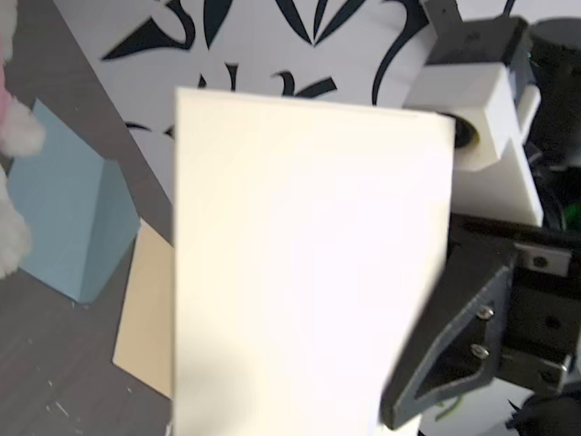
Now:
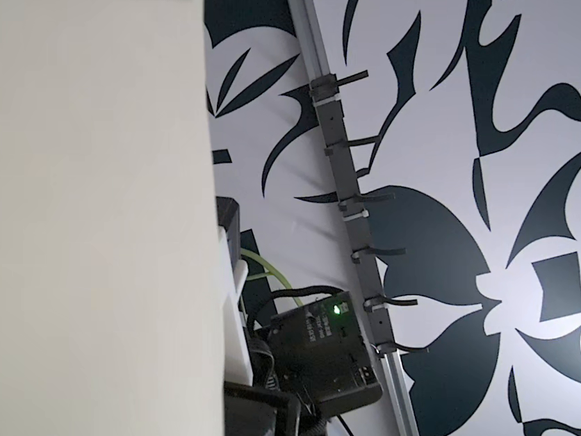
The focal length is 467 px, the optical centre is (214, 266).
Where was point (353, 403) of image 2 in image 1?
moved
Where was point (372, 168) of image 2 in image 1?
hidden
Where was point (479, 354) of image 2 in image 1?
out of view
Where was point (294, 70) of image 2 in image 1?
out of view
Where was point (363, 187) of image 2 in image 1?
hidden
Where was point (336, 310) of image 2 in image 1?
moved
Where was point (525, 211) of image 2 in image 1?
out of view
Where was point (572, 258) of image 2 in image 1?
out of view
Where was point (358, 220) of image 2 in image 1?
hidden
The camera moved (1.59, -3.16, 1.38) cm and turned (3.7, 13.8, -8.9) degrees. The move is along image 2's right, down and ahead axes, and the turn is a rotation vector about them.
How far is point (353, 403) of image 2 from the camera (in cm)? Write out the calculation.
In image 1: it moved, so can't triangulate
Depth ≈ 28.5 cm
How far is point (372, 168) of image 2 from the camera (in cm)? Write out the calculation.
In image 1: hidden, so can't triangulate
Depth ≈ 66.8 cm
